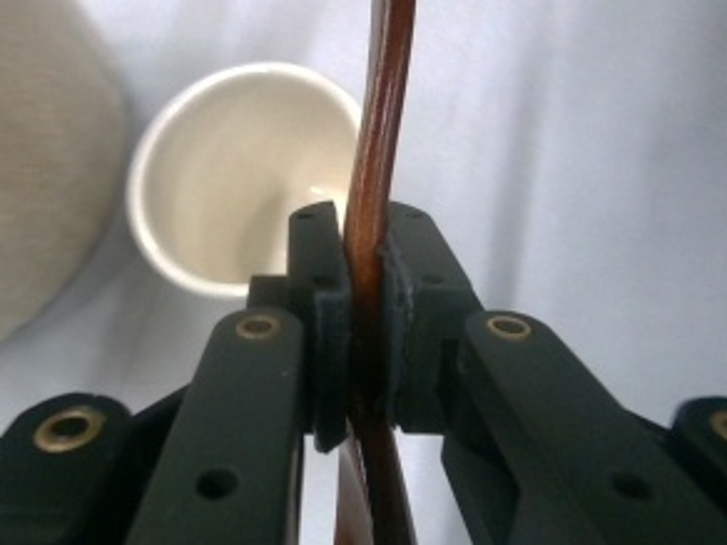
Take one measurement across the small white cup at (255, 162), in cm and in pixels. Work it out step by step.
Real span ≈ 6.2 cm
Endpoints: (145, 254), (342, 90)
Span in pixels = √((342 - 145)² + (254 - 90)²) = 256 px
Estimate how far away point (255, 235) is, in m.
0.20
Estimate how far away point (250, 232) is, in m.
0.20
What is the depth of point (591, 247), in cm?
17.6
